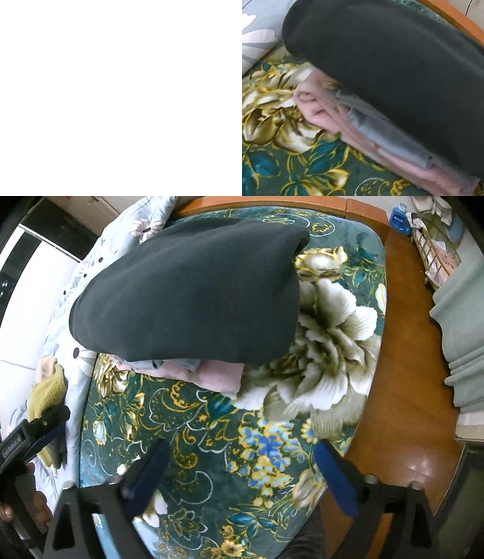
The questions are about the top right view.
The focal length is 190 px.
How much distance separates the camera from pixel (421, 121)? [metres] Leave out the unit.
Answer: 0.180
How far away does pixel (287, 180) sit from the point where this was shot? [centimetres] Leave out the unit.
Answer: 24.3
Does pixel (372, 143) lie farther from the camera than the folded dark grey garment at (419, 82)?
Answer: yes
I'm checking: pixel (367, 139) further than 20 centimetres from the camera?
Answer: yes
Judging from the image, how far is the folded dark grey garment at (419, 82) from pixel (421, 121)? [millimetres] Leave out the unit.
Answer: 37
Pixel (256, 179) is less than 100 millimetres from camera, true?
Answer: no
